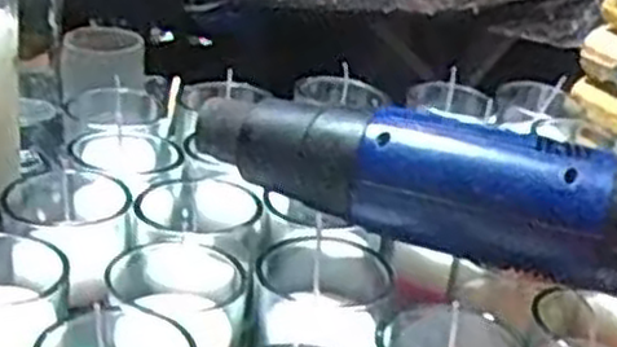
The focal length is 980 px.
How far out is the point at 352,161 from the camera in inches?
20.29

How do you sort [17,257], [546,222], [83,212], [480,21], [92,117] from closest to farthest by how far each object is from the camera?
[546,222] → [17,257] → [83,212] → [92,117] → [480,21]

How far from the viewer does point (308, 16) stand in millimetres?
1618

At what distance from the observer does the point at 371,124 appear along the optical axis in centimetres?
51.7

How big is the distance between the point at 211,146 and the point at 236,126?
22 mm

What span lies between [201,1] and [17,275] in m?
1.092

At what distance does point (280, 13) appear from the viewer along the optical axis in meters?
1.600

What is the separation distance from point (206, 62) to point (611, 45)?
1.445 metres

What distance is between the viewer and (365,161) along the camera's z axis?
51.4 cm

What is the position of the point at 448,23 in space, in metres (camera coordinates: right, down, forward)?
(0.256, -0.274, 1.804)

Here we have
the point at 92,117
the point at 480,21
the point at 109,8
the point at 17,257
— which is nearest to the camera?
the point at 17,257

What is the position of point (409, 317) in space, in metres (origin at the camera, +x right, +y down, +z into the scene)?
(0.049, 0.071, 0.479)

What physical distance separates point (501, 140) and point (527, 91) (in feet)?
1.058

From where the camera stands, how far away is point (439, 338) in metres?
0.484

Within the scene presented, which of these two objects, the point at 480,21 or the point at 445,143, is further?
the point at 480,21

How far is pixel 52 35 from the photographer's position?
0.871 meters

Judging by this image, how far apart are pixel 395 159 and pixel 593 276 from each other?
0.114m

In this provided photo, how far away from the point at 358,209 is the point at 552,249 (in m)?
0.103

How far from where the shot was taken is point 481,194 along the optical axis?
0.490 meters

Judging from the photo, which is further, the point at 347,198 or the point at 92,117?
the point at 92,117

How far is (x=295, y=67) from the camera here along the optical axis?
2.053m

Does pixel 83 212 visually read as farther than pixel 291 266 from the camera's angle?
Yes

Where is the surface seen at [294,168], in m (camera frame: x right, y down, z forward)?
(-0.008, -0.002, 0.533)
